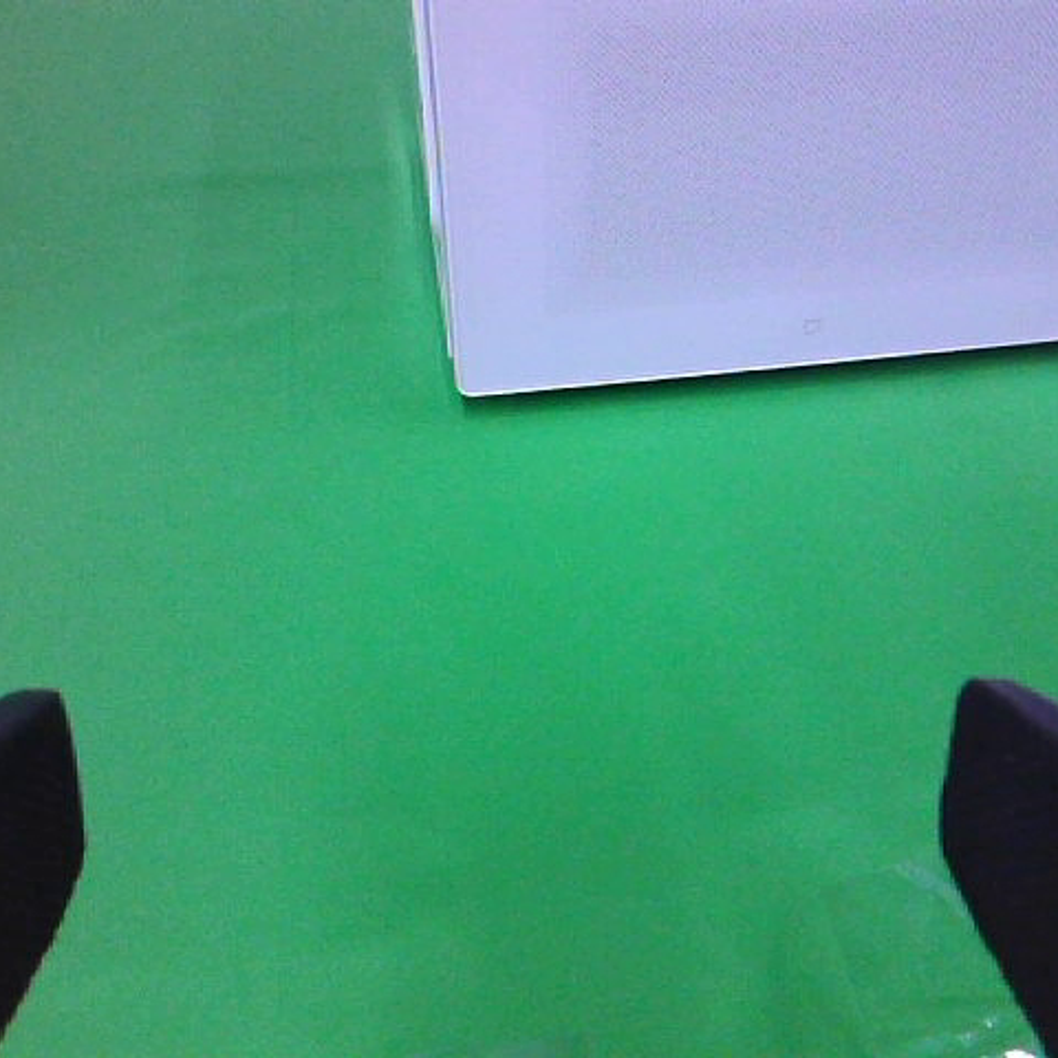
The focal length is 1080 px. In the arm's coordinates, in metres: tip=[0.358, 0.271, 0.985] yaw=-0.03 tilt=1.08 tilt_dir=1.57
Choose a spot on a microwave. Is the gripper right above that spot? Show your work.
Microwave: at (807, 199)
Where the gripper would land: below the picture
Offset right in the picture ≈ 0.127 m
Offset up in the picture ≈ 0.358 m
Picture right, in the arm's axes = (cos(yaw), sin(yaw)) = (cos(-0.03), sin(-0.03)) = (1.000, -0.030)
Picture up, in the arm's axes = (-sin(yaw), cos(yaw)) = (0.030, 1.000)
Move = offset right · picture right + offset up · picture up = 0.127 · (1.000, -0.030) + 0.358 · (0.030, 1.000) = (0.138, 0.354) m
Goal = tip + move = (0.358, 0.271) + (0.138, 0.354) = (0.496, 0.625) m
Distance to move = √(0.138² + 0.354²) = 0.380 m
Lined up (within 0.02 m)? 0.380 ≥ 0.02, so no
